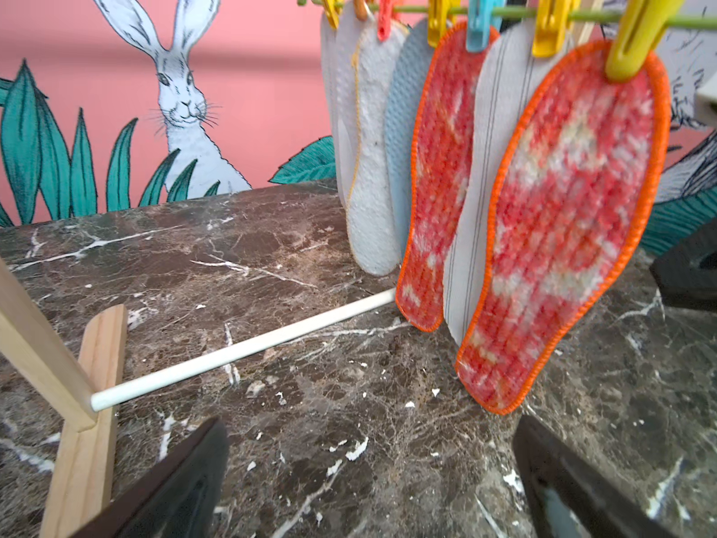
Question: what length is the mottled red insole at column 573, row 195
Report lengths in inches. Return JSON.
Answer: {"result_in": 8.3}

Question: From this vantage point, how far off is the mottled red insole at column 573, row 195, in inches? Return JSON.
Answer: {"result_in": 6.2}

